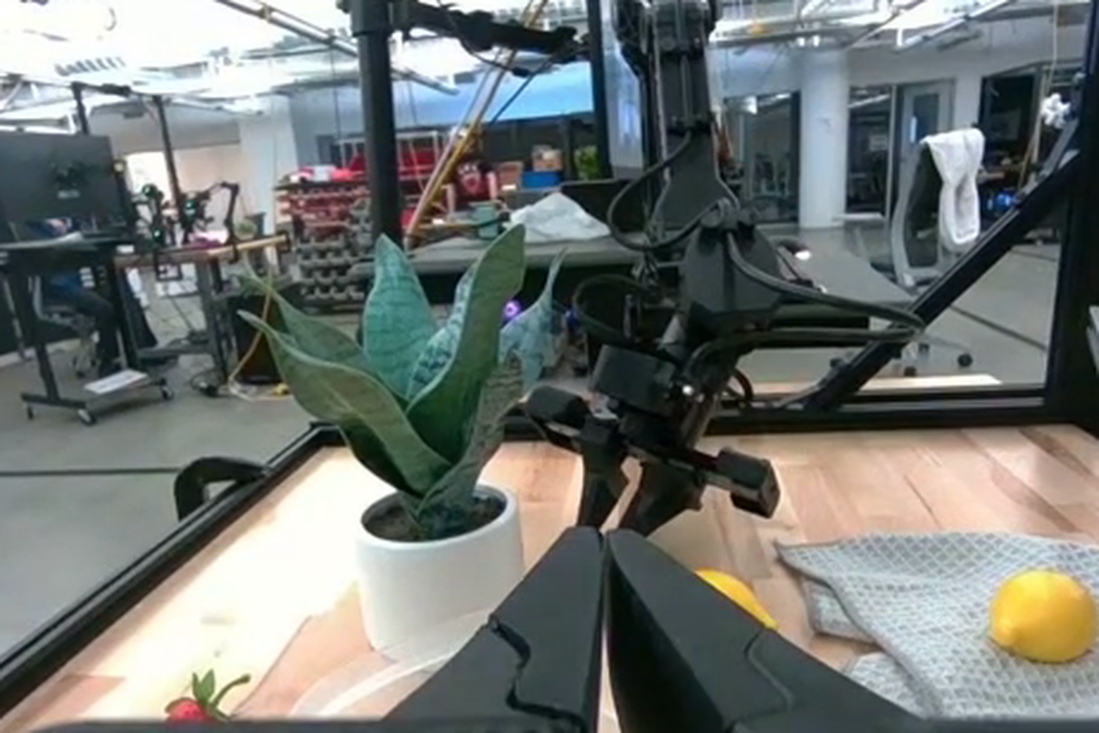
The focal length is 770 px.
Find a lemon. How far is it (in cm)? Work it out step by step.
Position in the image: (1043, 612)
Edges: (1044, 569), (1044, 660)
Apparent span = 660 − 569 = 91 px
Physical span ≈ 4.2 cm
Distance = focal length × physical span / apparent span = 770 × 4.2 / 91 = 35.5 cm
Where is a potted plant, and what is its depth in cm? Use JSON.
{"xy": [419, 391], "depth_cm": 39.7}
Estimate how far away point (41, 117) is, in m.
4.687
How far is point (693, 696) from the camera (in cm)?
6.4
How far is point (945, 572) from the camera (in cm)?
44.4
